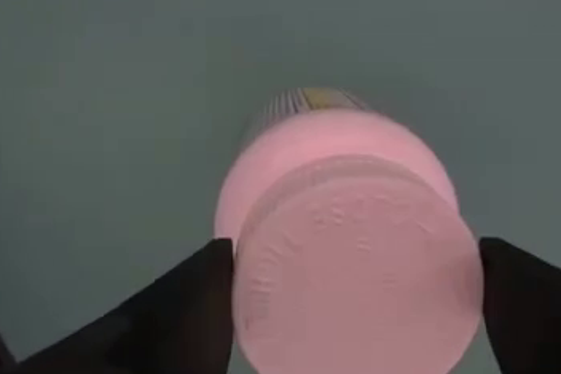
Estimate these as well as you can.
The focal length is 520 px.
<question>Fingertips to the pale round cap, what's the distance? (in millimetres) A rough figure will do.</question>
<answer>15 millimetres</answer>
